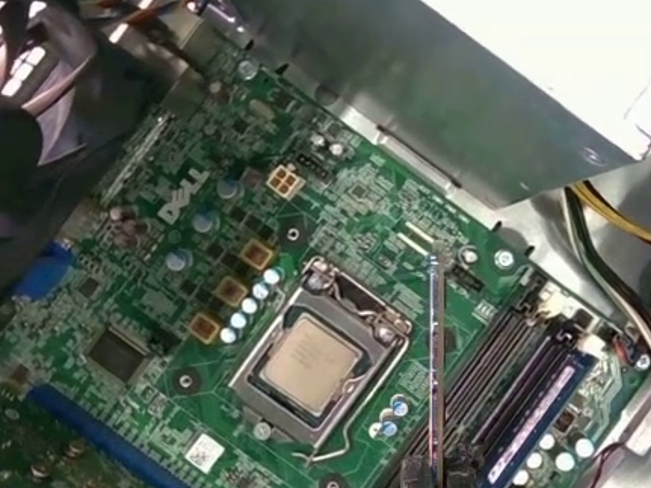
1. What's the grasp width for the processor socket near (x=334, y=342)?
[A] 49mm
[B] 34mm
[A]
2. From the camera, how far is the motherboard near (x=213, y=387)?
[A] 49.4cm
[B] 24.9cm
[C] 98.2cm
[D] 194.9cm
[B]
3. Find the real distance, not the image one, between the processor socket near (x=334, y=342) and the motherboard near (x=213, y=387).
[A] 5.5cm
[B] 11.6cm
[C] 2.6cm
[A]
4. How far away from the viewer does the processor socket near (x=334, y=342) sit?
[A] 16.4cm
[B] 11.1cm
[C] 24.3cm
[C]
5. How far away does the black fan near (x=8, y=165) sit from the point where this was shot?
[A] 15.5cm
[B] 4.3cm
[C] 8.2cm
[A]
